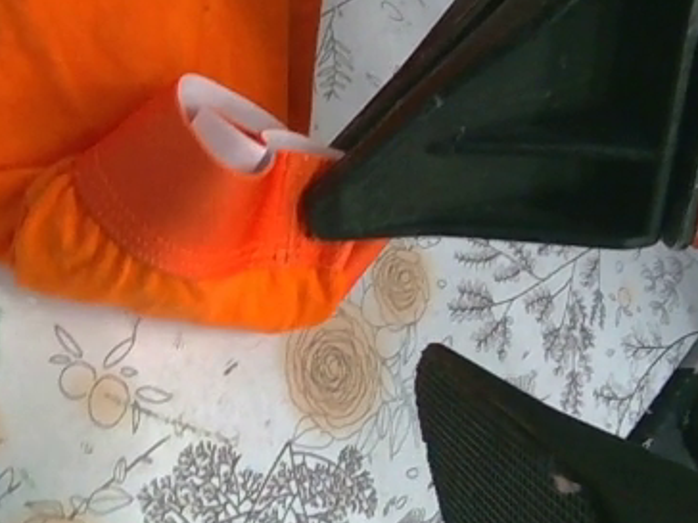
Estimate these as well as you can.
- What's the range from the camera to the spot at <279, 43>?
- 23cm.
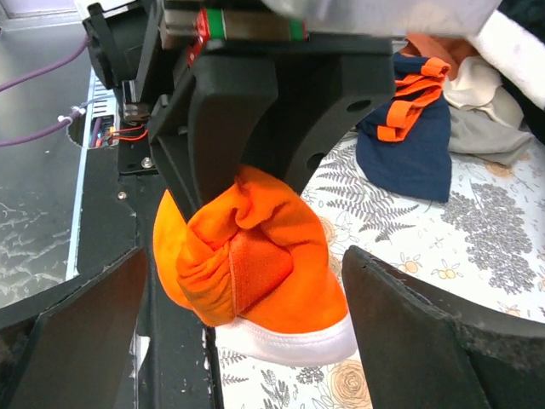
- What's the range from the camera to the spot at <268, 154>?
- 15cm.
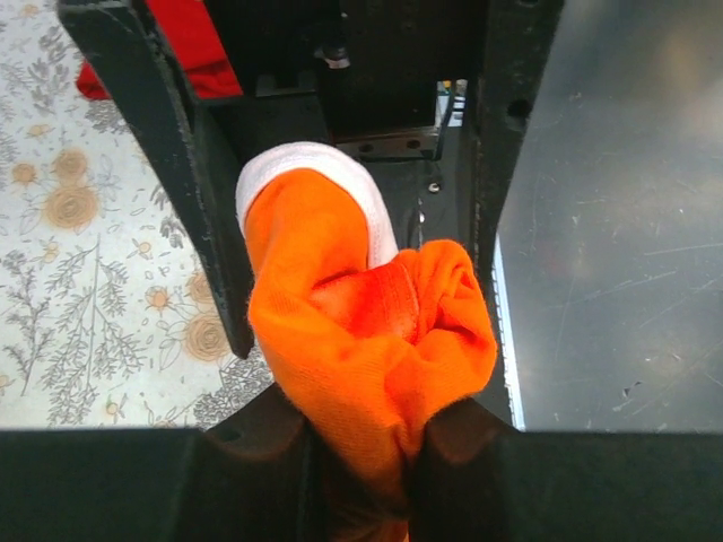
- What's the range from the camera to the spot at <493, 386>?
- 38cm.
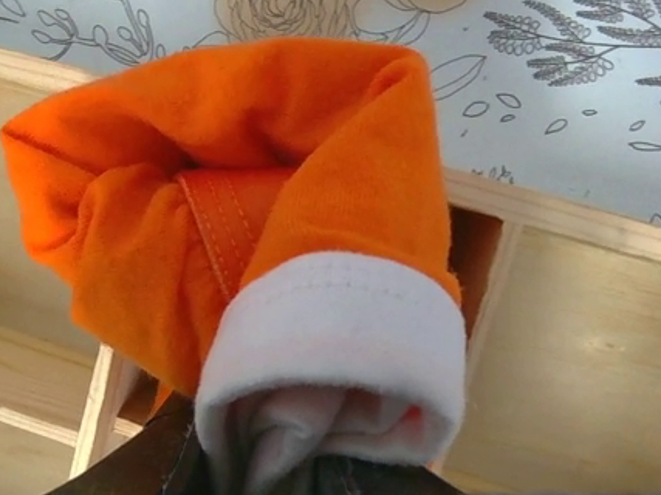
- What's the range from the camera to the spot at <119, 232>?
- 10cm.
